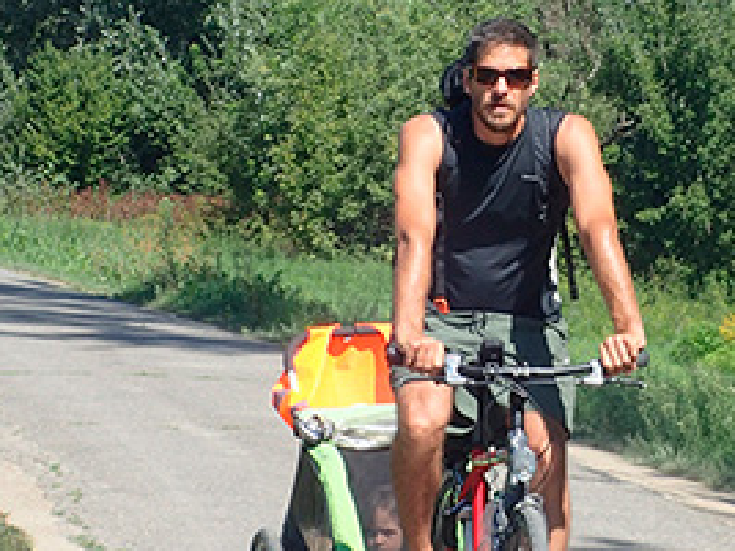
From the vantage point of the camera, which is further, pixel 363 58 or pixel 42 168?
pixel 42 168

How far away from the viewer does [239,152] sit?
37704 mm

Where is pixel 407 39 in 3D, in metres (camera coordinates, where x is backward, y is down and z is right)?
(-35.76, -4.23, 0.72)

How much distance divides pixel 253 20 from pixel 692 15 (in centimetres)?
1611

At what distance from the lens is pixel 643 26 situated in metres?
33.1

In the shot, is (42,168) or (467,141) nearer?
(467,141)

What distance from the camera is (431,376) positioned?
5635mm

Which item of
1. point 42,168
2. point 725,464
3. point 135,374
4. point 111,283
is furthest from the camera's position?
point 42,168

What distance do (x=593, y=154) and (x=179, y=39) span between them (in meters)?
48.9

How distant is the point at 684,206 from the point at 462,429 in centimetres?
2659

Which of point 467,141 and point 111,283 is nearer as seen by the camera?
point 467,141

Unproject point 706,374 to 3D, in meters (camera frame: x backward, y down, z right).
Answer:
(-15.40, 0.77, 2.63)

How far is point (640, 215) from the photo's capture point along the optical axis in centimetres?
3293

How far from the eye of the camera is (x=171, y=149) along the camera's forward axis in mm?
51325

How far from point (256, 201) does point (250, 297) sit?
14.1 metres

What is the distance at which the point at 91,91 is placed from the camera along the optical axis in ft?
170

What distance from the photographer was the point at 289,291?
78.8ft

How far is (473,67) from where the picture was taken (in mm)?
5974

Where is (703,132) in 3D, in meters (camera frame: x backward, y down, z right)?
(-32.48, -2.33, 5.50)

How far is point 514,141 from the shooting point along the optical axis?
19.8ft

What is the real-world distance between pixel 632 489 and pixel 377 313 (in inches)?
446

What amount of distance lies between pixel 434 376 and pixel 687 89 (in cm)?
2757

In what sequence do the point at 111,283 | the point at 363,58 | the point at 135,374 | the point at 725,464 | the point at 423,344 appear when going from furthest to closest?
1. the point at 363,58
2. the point at 111,283
3. the point at 135,374
4. the point at 725,464
5. the point at 423,344
